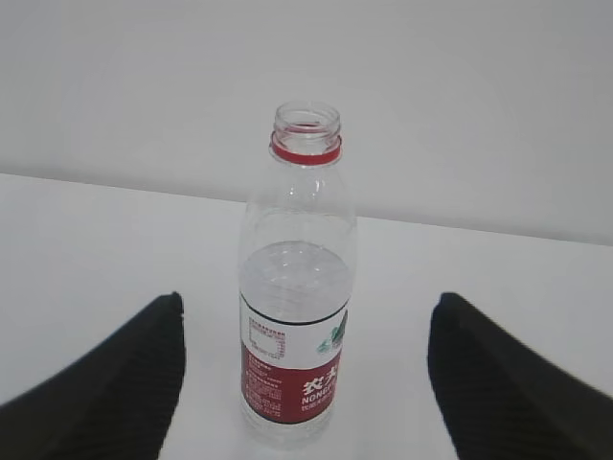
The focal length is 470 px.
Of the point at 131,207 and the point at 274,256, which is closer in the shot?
the point at 274,256

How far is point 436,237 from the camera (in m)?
0.511

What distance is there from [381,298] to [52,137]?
1.318 feet

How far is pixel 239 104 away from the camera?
480 mm

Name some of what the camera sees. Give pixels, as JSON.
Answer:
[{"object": "Nongfu Spring water bottle", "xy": [294, 307]}]

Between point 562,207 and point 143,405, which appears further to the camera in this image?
point 562,207

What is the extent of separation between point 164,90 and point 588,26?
1.288 feet

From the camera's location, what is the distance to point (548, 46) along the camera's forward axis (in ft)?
1.355

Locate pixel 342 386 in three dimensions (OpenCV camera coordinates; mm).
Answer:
(25, 130, 353)

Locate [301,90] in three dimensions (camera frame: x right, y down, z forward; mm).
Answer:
(-7, -120, 463)

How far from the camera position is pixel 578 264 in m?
0.486

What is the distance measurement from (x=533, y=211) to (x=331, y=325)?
36.2cm

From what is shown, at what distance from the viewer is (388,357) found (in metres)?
0.377

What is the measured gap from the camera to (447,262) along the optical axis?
1.568 feet

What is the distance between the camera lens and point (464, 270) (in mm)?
468

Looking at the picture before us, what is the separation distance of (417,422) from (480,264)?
20.0 centimetres

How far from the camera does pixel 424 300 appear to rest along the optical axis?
43.2 centimetres

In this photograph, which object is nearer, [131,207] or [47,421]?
[47,421]
